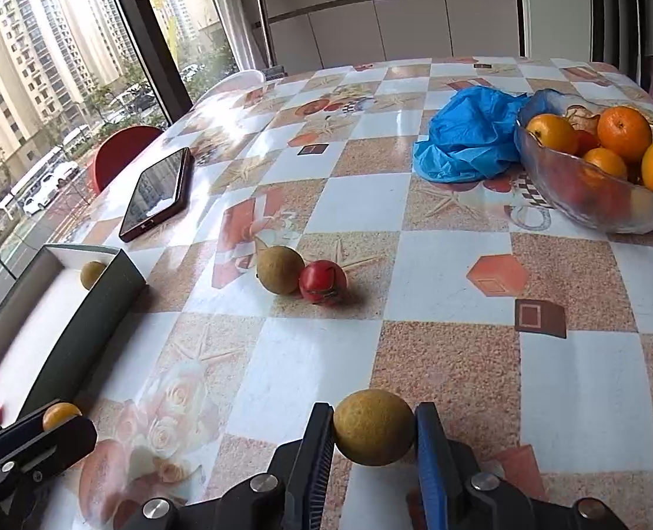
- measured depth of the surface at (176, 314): 21.7 centimetres.
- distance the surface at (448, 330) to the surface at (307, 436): 8.8 centimetres.
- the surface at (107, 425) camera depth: 17.0 centimetres.
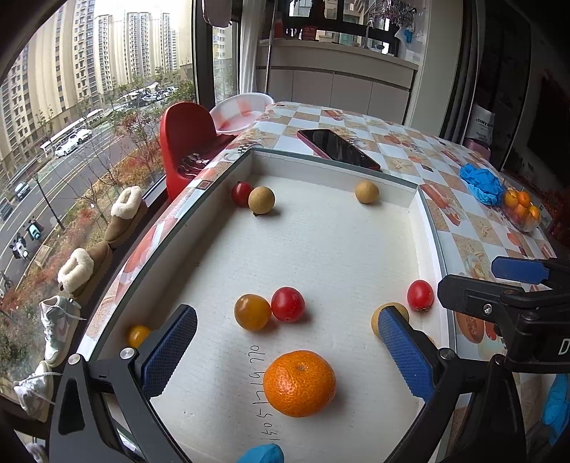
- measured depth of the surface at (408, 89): 112.8 centimetres.
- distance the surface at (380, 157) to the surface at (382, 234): 21.2 centimetres.
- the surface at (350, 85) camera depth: 122.7 centimetres.
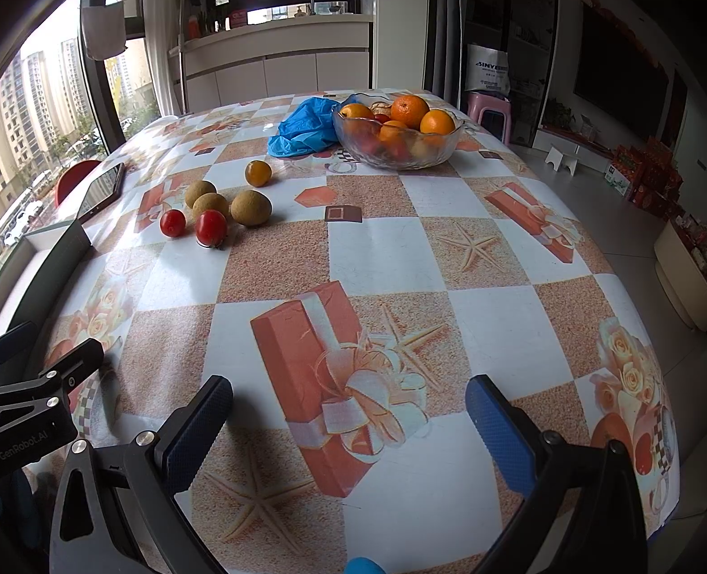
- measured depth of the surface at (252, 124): 35.8 centimetres.
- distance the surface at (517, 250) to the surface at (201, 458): 21.3 centimetres.
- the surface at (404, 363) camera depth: 12.0 centimetres.
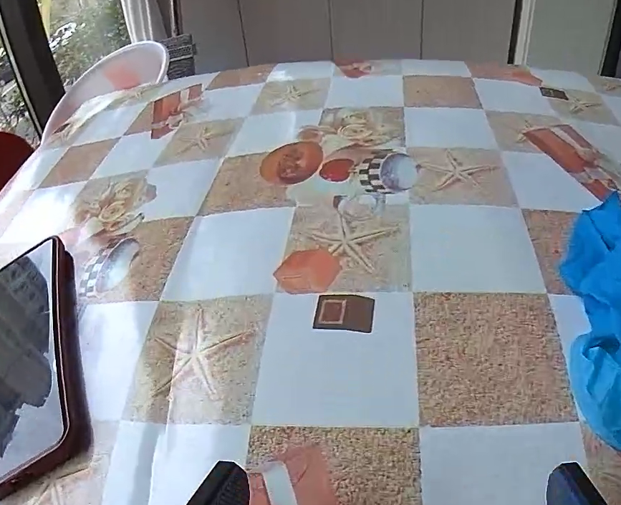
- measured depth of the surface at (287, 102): 36.7 centimetres.
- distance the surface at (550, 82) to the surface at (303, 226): 30.7 centimetres.
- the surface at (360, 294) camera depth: 19.9 centimetres.
